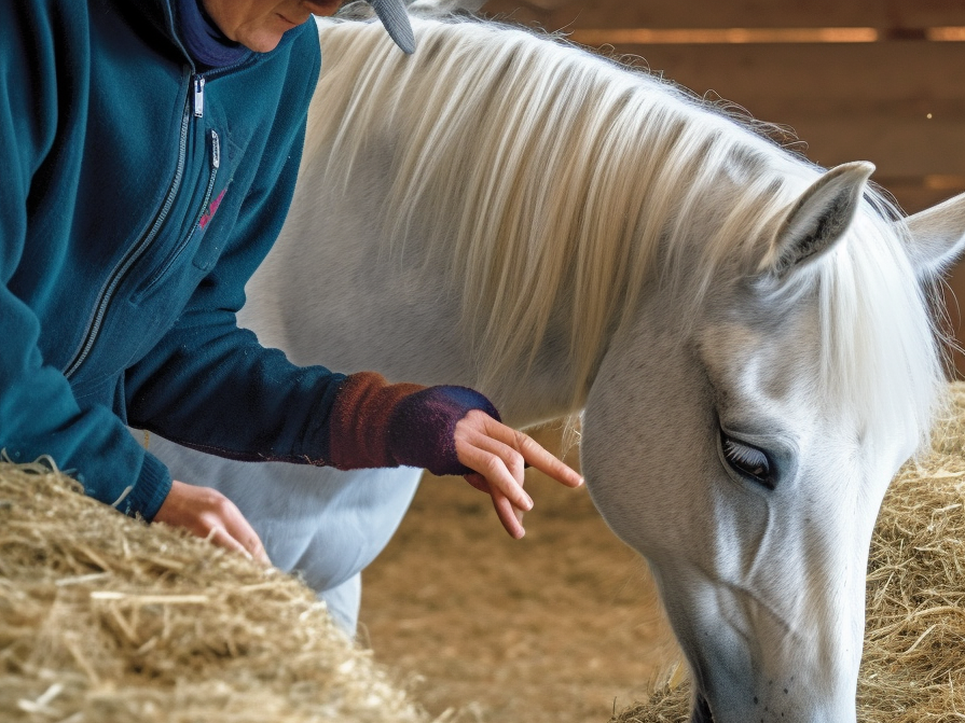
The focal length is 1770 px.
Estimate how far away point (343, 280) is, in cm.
213.5
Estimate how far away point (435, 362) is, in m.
2.114
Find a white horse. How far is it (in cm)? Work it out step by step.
Position in the image: (626, 335)
Endpoints: (326, 83), (865, 560)
Span in the image = sqrt((865 - 326)^2 + (560 - 83)^2) = 720 px
Real span ≈ 80.0 cm
Distance from the camera = focal length * real span / span in the image = 1770 * 80.0 / 720 = 196.7 cm
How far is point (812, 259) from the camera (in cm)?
180.5
